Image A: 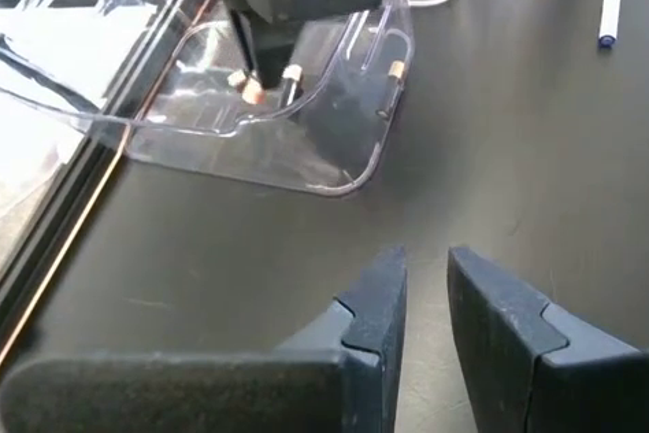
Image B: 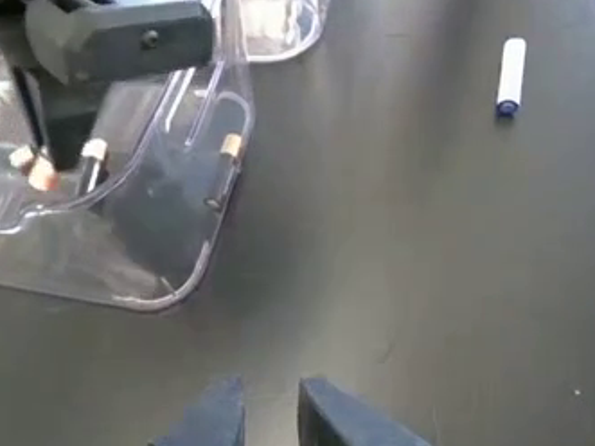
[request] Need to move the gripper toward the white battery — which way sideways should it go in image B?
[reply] right
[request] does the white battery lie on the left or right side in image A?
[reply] right
